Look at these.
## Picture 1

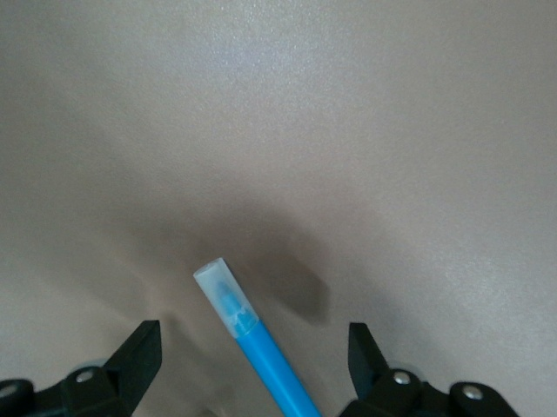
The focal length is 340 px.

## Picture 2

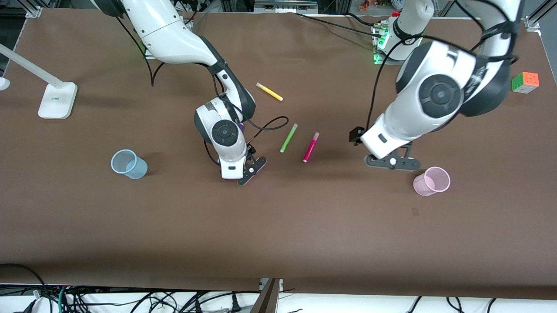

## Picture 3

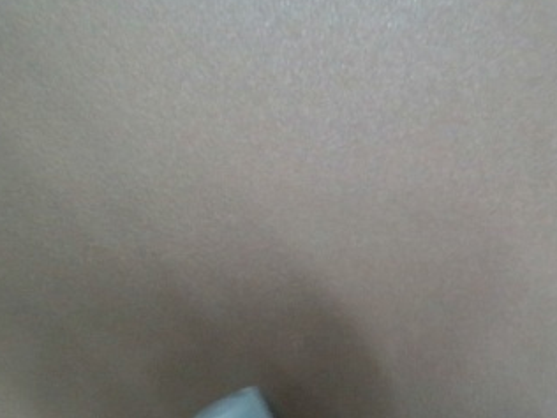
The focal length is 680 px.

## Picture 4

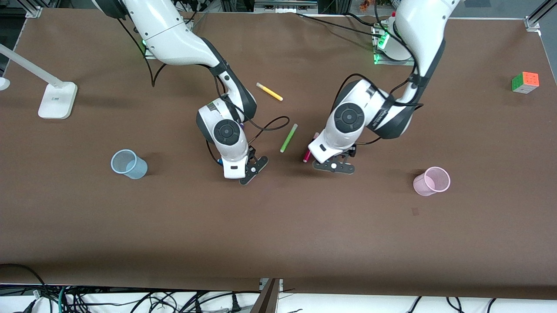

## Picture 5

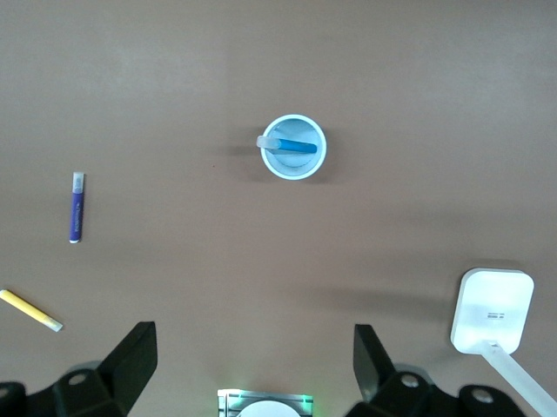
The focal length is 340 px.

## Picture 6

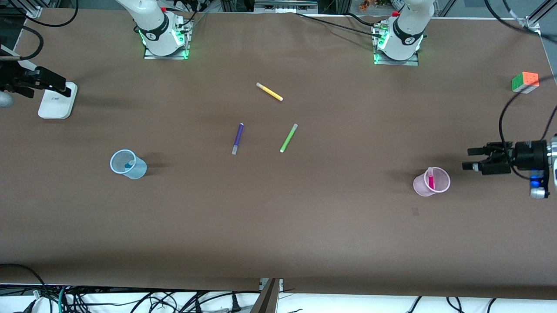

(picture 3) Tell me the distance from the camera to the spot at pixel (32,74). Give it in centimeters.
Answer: around 15.3cm
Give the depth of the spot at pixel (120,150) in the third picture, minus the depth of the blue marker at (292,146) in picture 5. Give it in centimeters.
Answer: -34.4cm
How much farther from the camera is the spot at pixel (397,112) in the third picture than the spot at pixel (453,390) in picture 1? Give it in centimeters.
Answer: 4.7cm
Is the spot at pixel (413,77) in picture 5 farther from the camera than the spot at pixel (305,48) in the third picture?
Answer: yes
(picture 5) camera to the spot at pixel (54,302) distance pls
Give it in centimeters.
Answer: around 66.2cm
